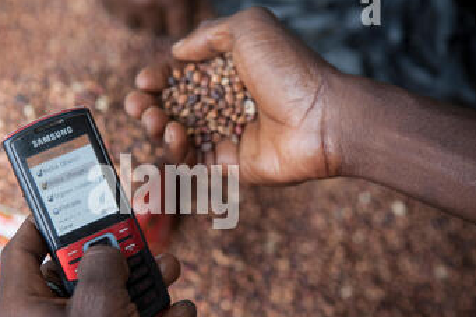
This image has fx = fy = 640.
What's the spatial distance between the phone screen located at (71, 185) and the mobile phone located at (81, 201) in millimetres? 9
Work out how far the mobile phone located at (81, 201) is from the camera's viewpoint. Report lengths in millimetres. 305
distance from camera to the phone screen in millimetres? 305
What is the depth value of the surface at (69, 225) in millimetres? 301
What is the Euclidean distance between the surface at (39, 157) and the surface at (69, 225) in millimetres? 35
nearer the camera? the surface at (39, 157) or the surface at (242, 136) surface at (39, 157)
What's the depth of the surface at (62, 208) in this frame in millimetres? 302
